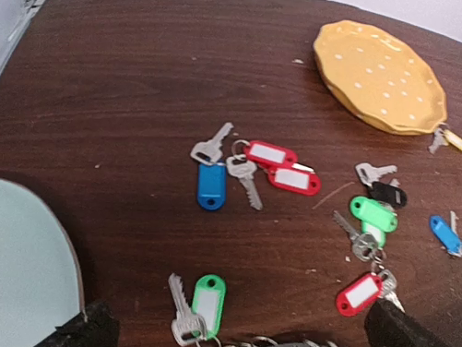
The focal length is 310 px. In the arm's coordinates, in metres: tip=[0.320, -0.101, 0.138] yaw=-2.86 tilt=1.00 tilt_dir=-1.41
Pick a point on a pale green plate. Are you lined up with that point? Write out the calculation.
Pale green plate: at (1, 255)
Going straight down, the gripper lands at: (212, 328)
Offset right in the picture ≈ -0.172 m
Offset up in the picture ≈ 0.031 m
Picture right, in the arm's axes = (cos(yaw), sin(yaw)) = (cos(-2.86), sin(-2.86)) = (-0.961, -0.278)
Picture up, in the arm's axes = (-sin(yaw), cos(yaw)) = (0.278, -0.961)
Move = offset right · picture right + offset up · picture up = -0.172 · (-0.961, -0.278) + 0.031 · (0.278, -0.961) = (0.174, 0.018) m
New position = tip + move = (0.320, -0.101) + (0.174, 0.018) = (0.494, -0.083) m
Distance to move = √(0.174² + 0.018²) = 0.175 m
Lined up (within 0.02 m)? 0.175 ≥ 0.02, so no
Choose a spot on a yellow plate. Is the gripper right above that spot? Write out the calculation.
Yellow plate: at (379, 75)
Going straight down, the gripper lands at: (212, 328)
Offset right in the picture ≈ 0.201 m
Offset up in the picture ≈ 0.287 m
Picture right, in the arm's axes = (cos(yaw), sin(yaw)) = (cos(-2.86), sin(-2.86)) = (-0.961, -0.278)
Picture up, in the arm's axes = (-sin(yaw), cos(yaw)) = (0.278, -0.961)
Move = offset right · picture right + offset up · picture up = 0.201 · (-0.961, -0.278) + 0.287 · (0.278, -0.961) = (-0.113, -0.332) m
New position = tip + move = (0.320, -0.101) + (-0.113, -0.332) = (0.207, -0.433) m
Distance to move = √((-0.113)² + (-0.332)²) = 0.351 m
Lined up (within 0.02 m)? 0.351 ≥ 0.02, so no
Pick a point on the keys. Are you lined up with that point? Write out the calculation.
Keys: at (254, 167)
Going straight down, the gripper lands at: (212, 328)
Offset right in the picture ≈ 0.032 m
Offset up in the picture ≈ 0.137 m
Picture right, in the arm's axes = (cos(yaw), sin(yaw)) = (cos(-2.86), sin(-2.86)) = (-0.961, -0.278)
Picture up, in the arm's axes = (-sin(yaw), cos(yaw)) = (0.278, -0.961)
Move = offset right · picture right + offset up · picture up = 0.032 · (-0.961, -0.278) + 0.137 · (0.278, -0.961) = (0.007, -0.141) m
New position = tip + move = (0.320, -0.101) + (0.007, -0.141) = (0.327, -0.242) m
Distance to move = √(0.007² + (-0.141)²) = 0.141 m
Lined up (within 0.02 m)? 0.141 ≥ 0.02, so no
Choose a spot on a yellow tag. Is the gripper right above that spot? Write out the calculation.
Yellow tag: at (455, 142)
Going straight down, the gripper lands at: (212, 328)
Offset right in the picture ≈ 0.307 m
Offset up in the picture ≈ 0.200 m
Picture right, in the arm's axes = (cos(yaw), sin(yaw)) = (cos(-2.86), sin(-2.86)) = (-0.961, -0.278)
Picture up, in the arm's axes = (-sin(yaw), cos(yaw)) = (0.278, -0.961)
Move = offset right · picture right + offset up · picture up = 0.307 · (-0.961, -0.278) + 0.200 · (0.278, -0.961) = (-0.239, -0.278) m
New position = tip + move = (0.320, -0.101) + (-0.239, -0.278) = (0.081, -0.379) m
Distance to move = √((-0.239)² + (-0.278)²) = 0.367 m
Lined up (within 0.02 m)? 0.367 ≥ 0.02, so no
